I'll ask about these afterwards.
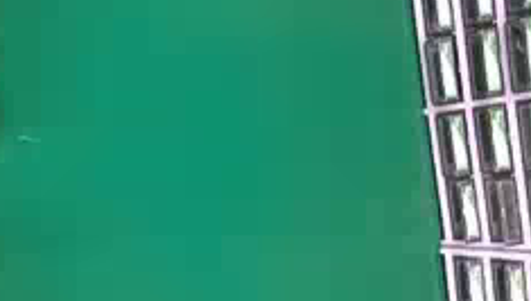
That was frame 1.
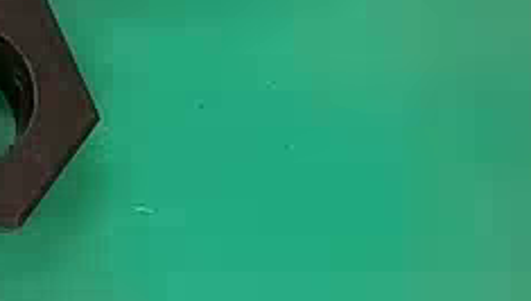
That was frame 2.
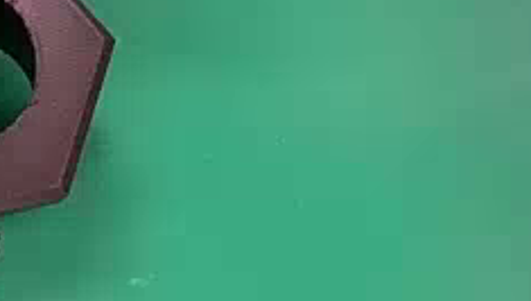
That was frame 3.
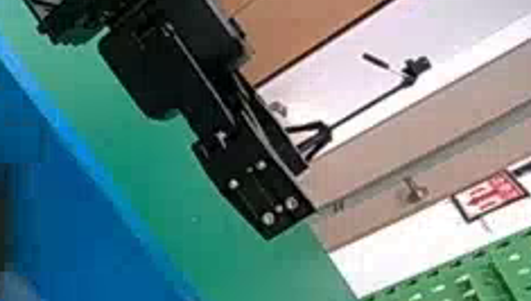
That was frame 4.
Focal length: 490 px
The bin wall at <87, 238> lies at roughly 0.31m from the camera.
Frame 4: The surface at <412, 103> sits 2.37m from the camera.
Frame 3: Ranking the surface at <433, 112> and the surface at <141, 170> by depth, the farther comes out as the surface at <433, 112>.
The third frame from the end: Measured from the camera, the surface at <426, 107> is 0.41m away.
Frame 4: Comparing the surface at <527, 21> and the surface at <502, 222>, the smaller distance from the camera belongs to the surface at <502, 222>.
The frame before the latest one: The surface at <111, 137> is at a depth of 0.36m.
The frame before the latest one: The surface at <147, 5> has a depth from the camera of 0.40m.
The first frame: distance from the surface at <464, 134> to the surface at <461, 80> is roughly 0.06m
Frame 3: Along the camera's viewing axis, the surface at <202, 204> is 0.37m out.
